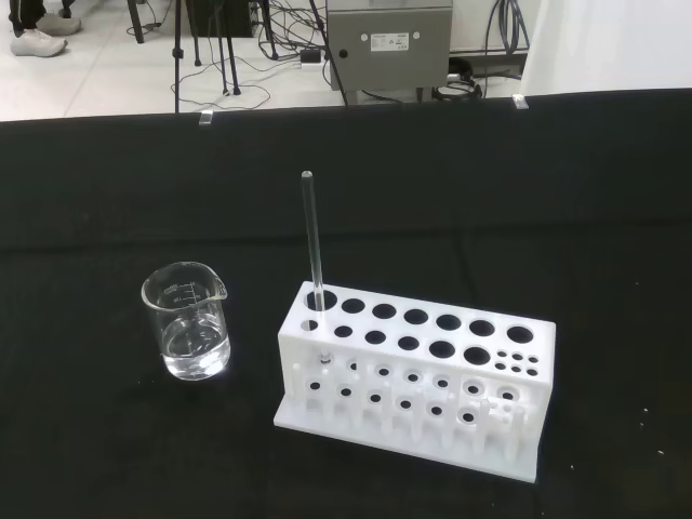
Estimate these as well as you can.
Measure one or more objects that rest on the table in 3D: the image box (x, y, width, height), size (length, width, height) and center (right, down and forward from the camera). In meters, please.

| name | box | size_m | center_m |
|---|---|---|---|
| white test tube rack | [275, 282, 281, 200] | [0.223, 0.095, 0.091] | [0.057, 0.103, 0.576] |
| glass beaker | [142, 262, 88, 119] | [0.069, 0.068, 0.100] | [-0.147, 0.060, 0.630] |

